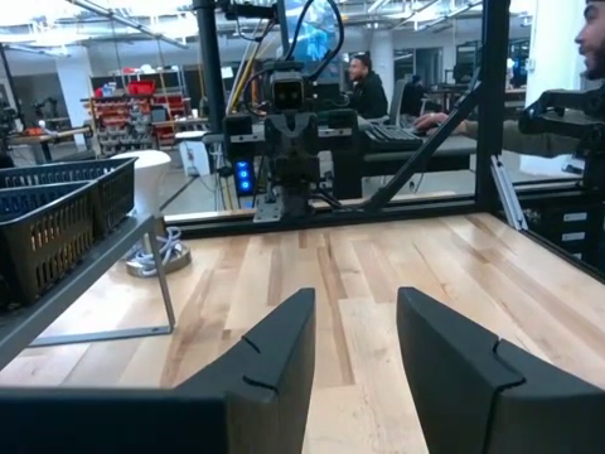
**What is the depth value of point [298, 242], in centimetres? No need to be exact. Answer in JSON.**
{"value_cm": 71}

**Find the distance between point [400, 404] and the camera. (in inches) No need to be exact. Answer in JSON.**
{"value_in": 13}

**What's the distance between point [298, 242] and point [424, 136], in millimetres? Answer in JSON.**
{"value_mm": 687}

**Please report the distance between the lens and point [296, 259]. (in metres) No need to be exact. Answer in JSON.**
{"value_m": 0.64}

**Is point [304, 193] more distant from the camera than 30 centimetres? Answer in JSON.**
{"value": true}

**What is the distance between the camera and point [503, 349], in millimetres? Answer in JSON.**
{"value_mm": 69}

